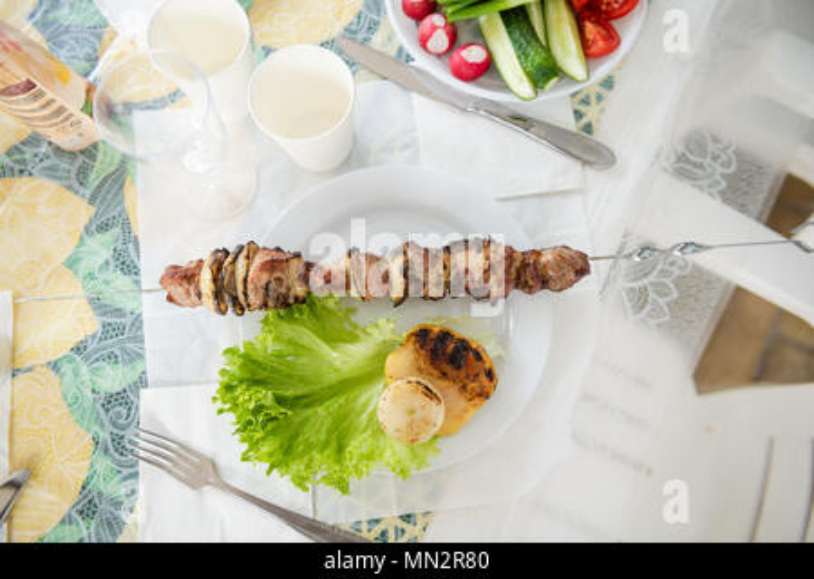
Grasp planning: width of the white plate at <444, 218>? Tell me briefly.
Roughly 196 mm.

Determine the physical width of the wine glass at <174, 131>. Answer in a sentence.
That'd be about 67 mm.

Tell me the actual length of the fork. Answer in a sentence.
It measures roughly 175 mm.

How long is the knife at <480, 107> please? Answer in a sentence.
My estimate is 215 mm.

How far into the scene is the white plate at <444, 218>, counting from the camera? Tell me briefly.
Estimated at 545 mm.

